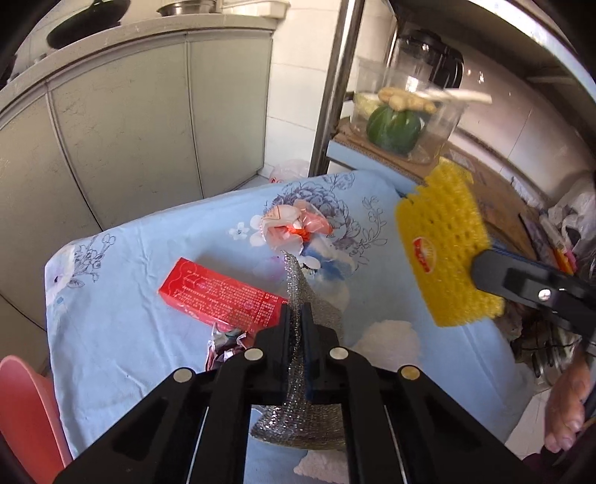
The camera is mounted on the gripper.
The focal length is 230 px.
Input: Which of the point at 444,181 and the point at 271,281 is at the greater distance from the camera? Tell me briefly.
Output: The point at 271,281, it's more distant.
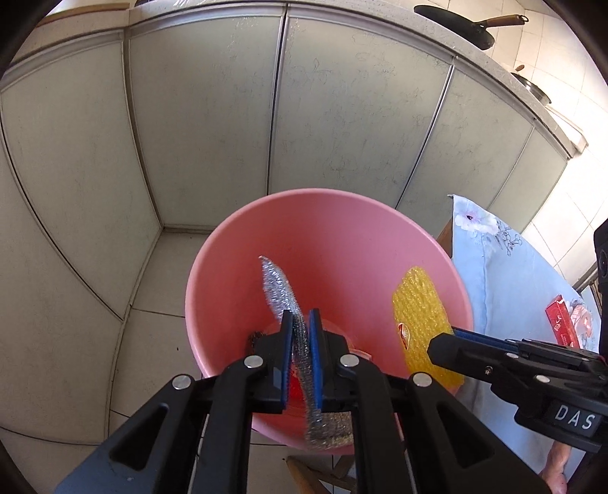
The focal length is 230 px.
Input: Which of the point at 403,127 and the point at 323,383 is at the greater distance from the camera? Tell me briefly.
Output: The point at 403,127, it's more distant.
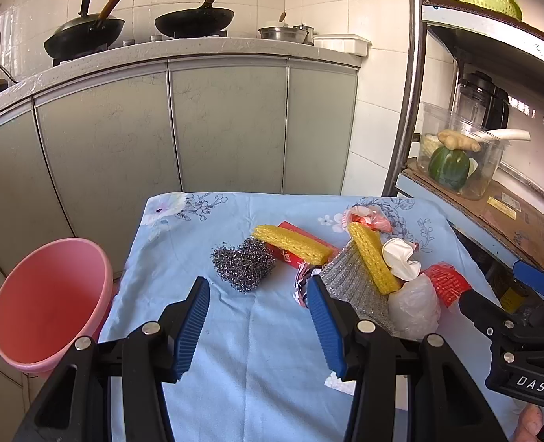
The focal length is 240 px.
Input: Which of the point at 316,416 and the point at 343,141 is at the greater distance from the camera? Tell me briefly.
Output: The point at 343,141, it's more distant.
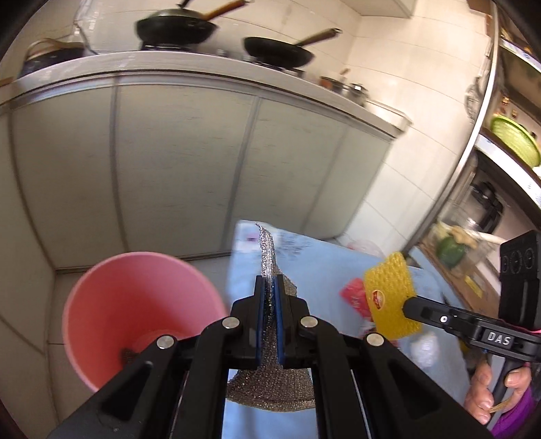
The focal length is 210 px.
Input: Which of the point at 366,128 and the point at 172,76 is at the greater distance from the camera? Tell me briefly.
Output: The point at 366,128, it's more distant.
